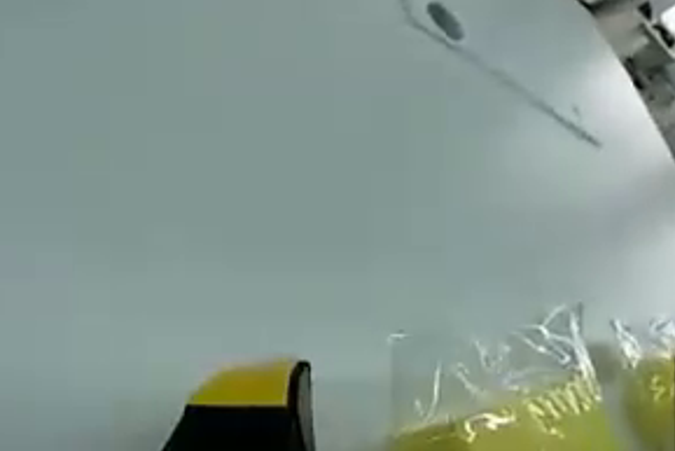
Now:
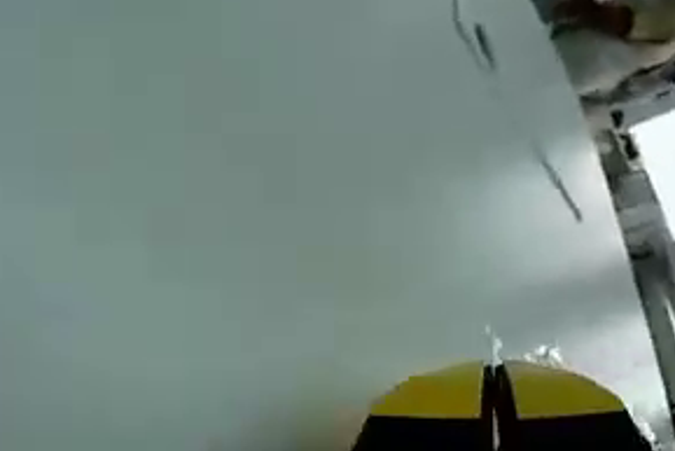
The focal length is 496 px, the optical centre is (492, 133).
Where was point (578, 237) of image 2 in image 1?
[601, 163]
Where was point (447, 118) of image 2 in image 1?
[415, 118]
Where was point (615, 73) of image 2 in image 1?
out of view
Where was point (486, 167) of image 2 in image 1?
[471, 144]
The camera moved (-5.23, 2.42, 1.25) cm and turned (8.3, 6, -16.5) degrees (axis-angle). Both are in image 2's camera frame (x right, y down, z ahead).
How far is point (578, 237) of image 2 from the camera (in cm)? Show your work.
In image 1: (601, 163)
Lens distortion: small
With the camera's turn undone = (601, 163) rotated by (-8.3, -6, 16.5) degrees = (527, 257)
Parallax in x = 527 - 578 = -51 px
Pixels from centre = 527 - 492 = 35 px
Depth = (focal length * move right - pixels from centre * move ahead) / parallax = (496 * (-5.23) - 35 * 1.25) / (-51) = (-2594.08 - 43.75) / (-51) = -2637.83 / (-51) = 51.7 cm
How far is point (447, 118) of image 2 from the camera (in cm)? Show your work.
In image 1: (415, 118)
Lens distortion: small
With the camera's turn undone = (415, 118) rotated by (-8.3, -6, 16.5) degrees = (358, 160)
Parallax in x = 358 - 447 = -89 px
Pixels from centre = 358 - 492 = -134 px
Depth = (focal length * move right - pixels from centre * move ahead) / parallax = (496 * (-5.23) - (-134) * 1.25) / (-89) = (-2594.08 - (-167.5)) / (-89) = -2426.58 / (-89) = 27.3 cm
